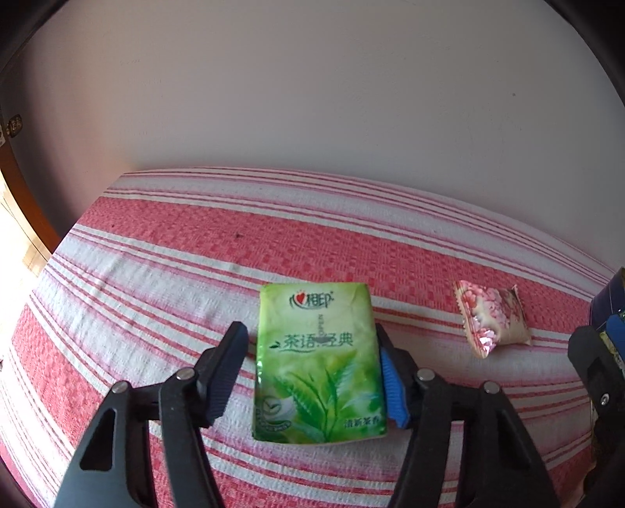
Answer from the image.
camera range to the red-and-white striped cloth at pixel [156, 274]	0.14 meters
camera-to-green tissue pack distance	0.09 meters
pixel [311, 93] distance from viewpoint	0.17 meters
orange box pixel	No orange box in view
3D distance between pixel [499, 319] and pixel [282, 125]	0.24 meters
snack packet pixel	[492, 317]
